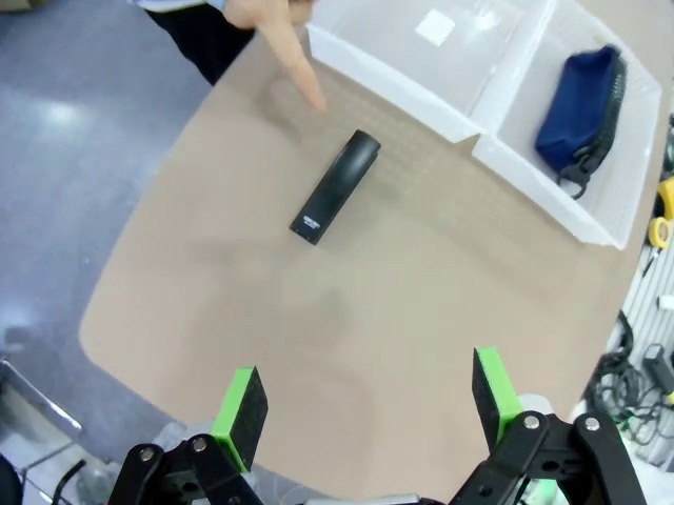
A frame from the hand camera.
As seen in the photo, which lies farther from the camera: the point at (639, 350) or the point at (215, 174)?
Between the point at (639, 350) and the point at (215, 174), the more distant from the lens is the point at (639, 350).

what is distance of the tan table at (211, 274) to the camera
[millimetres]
Seen from the camera, the tan table at (211, 274) lies at a depth of 376 mm.

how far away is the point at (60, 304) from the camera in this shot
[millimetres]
Seen from the camera, the point at (60, 304) lies at a depth of 1192 mm.

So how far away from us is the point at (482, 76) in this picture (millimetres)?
The depth at the point at (482, 76) is 414 mm.

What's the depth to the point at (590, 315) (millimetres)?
The distance between the camera and the point at (590, 315) comes out to 431 mm.

